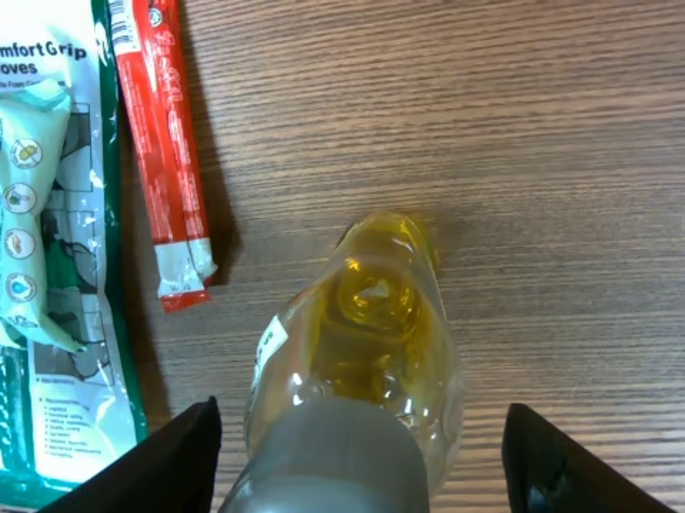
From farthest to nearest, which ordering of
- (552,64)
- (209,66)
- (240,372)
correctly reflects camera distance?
1. (240,372)
2. (209,66)
3. (552,64)

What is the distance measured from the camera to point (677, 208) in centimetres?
18.9

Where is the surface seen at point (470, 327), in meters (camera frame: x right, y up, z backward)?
(0.060, -0.033, -0.215)

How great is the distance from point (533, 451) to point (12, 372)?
0.269 m

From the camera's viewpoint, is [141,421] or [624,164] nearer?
[624,164]

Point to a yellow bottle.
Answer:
(371,319)

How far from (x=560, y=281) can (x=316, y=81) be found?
0.140 m

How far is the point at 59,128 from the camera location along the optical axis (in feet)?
0.661

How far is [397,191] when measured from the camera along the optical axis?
20.6 centimetres

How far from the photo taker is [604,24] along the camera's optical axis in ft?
0.588

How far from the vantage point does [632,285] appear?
0.199 meters

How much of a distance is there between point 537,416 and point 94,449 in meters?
0.241

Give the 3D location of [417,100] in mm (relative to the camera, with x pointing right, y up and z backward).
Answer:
(32, 67, -197)

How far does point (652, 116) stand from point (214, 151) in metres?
0.189

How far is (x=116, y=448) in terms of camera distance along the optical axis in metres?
0.242

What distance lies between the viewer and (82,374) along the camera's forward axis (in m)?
0.235

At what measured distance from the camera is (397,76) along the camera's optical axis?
19.6 centimetres

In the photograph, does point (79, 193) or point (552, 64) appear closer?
point (552, 64)
